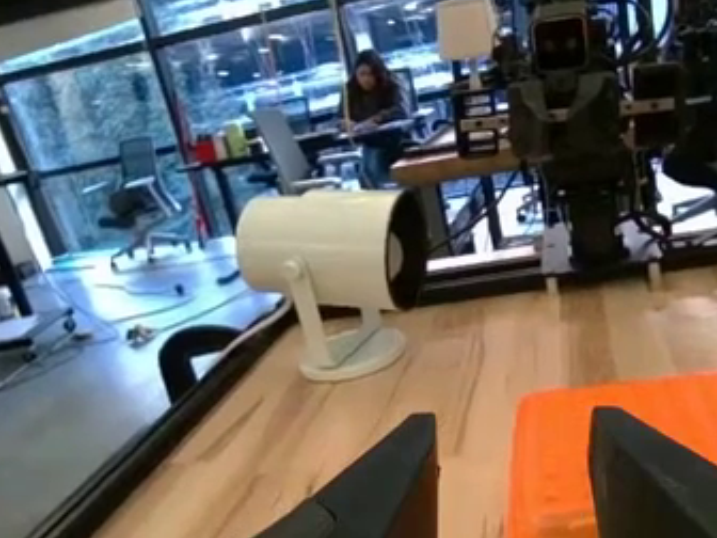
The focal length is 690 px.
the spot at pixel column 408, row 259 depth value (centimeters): 64.1
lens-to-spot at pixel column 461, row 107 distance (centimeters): 59.0
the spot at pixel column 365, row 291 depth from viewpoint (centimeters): 59.3
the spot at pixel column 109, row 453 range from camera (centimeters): 256.5
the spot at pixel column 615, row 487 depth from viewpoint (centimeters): 8.6
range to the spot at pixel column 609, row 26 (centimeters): 58.3
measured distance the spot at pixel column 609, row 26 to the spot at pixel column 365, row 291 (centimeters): 30.8
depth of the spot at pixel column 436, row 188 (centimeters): 203.5
